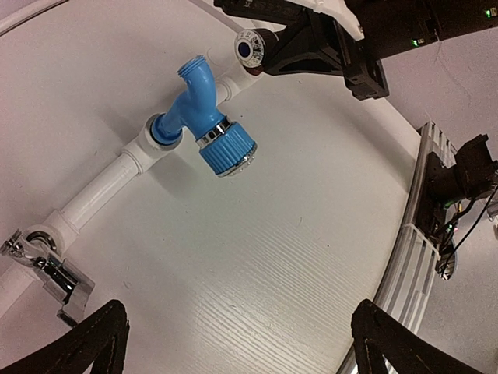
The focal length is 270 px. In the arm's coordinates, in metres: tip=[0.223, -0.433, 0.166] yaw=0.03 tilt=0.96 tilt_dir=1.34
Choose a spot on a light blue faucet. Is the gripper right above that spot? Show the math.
Light blue faucet: at (227, 149)
Spot straight below the gripper: (185, 309)
Error right in the picture ≈ 0.005 m
Error up in the picture ≈ 0.107 m
Picture right, in the arm's axes = (cos(yaw), sin(yaw)) = (cos(0.03), sin(0.03)) = (1.000, 0.030)
Picture up, in the arm's axes = (-sin(yaw), cos(yaw)) = (-0.030, 1.000)
Move = error right × picture right + error up × picture up = 0.005 × (1.000, 0.030) + 0.107 × (-0.030, 1.000) = (0.002, 0.107) m
Goal = tip + move = (0.223, -0.433) + (0.002, 0.107) = (0.225, -0.326) m
Length of the move = √(0.002² + 0.107²) = 0.107 m
Lined up (within 0.02 m)? 0.107 ≥ 0.02, so no
